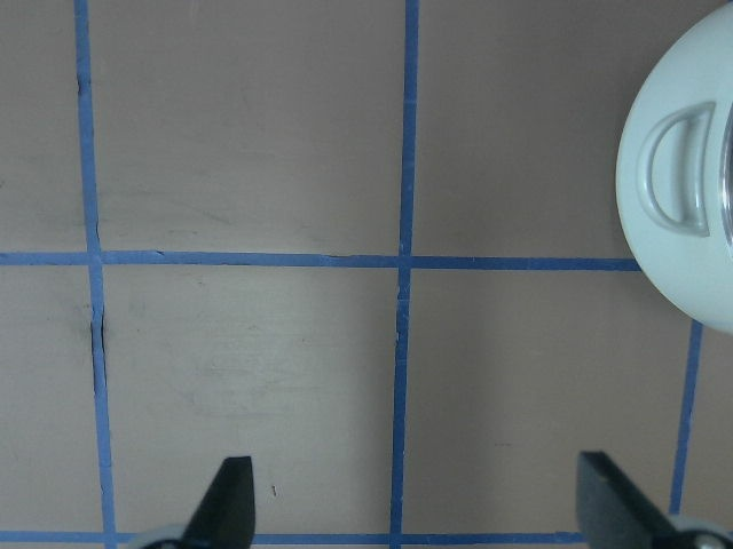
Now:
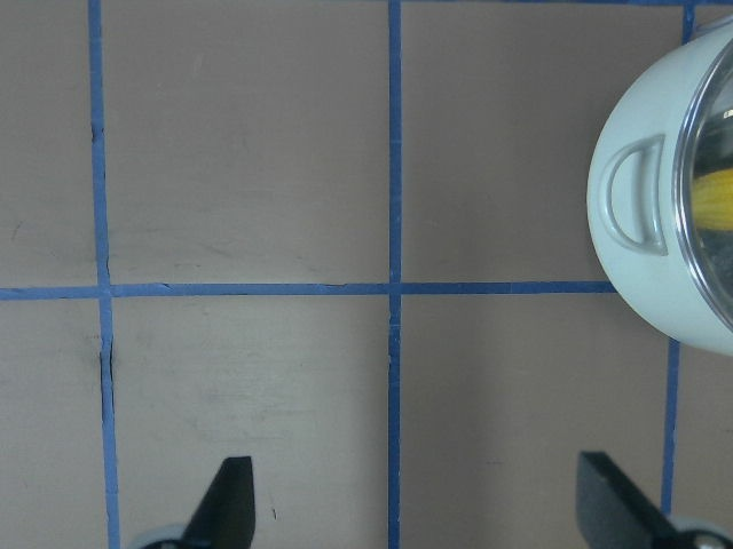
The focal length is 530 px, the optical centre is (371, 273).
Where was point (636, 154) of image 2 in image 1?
[680, 124]
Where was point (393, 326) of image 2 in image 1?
[402, 301]
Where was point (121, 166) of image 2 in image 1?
[111, 122]
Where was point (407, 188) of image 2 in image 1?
[421, 153]
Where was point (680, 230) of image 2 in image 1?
[726, 208]
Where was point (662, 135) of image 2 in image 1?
[712, 103]
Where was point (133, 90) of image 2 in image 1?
[122, 38]
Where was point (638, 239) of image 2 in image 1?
[677, 218]
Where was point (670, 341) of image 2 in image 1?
[693, 323]
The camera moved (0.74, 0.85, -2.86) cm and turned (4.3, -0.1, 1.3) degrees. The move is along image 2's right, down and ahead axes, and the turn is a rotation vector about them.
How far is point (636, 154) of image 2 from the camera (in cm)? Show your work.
Match in image 1: (680, 124)
Lens distortion: small
With the camera's turn undone = (680, 124) rotated by (-4.3, 0.1, -1.3) degrees = (673, 159)
Disparity in x = 673 − 636 = 37 px
Pixels from centre = 673 − 371 = 302 px
Depth = (focal length × move right − pixels from centre × move ahead) / disparity = (530 × 0.74 − 302 × (-2.86)) / 37 = (392.2 − (-863.72)) / 37 = 1255.92 / 37 = 33.9 cm
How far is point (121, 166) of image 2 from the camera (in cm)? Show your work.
Match in image 1: (111, 122)
Lens distortion: small
With the camera's turn undone = (111, 122) rotated by (-4.3, 0.1, -1.3) degrees = (114, 170)
Disparity in x = 114 − 121 = -7 px, too small to triangulate
Estimated depth ≈ 42.9 cm
